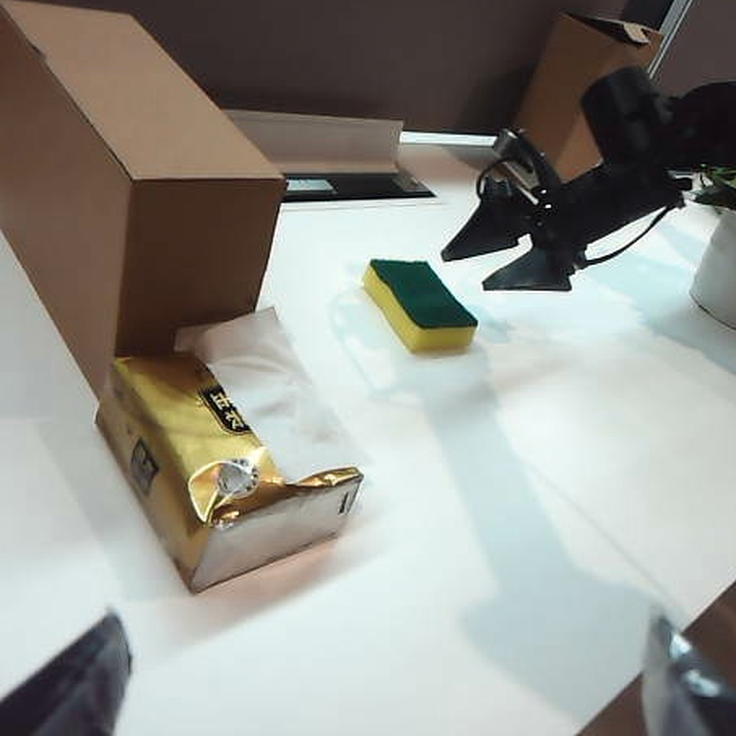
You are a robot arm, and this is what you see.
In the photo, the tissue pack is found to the left of the gripper.
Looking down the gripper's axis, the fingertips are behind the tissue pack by 9.9 in.
